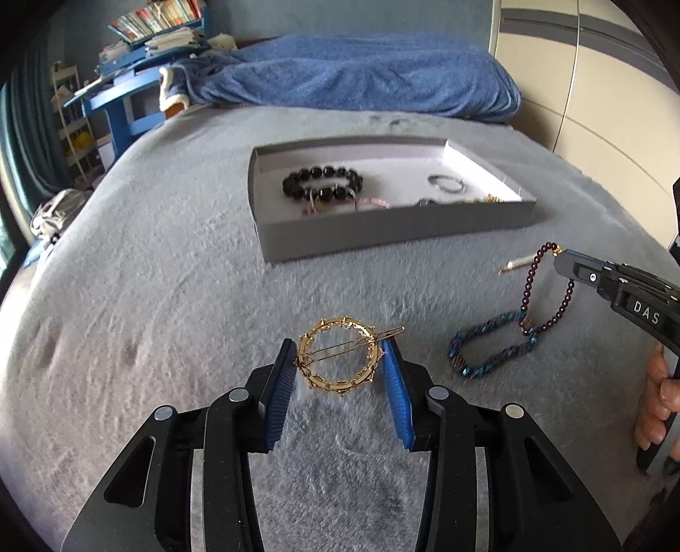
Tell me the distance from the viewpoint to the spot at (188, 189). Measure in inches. Roughly 11.0 inches.
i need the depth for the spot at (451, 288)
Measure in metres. Roughly 0.177 metres.
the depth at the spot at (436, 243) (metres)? Roughly 0.212 metres.
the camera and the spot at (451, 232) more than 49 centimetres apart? No.
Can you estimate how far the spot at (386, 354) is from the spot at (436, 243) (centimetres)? Roughly 13.7 centimetres.
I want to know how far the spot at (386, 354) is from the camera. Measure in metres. Roughly 0.108 metres.
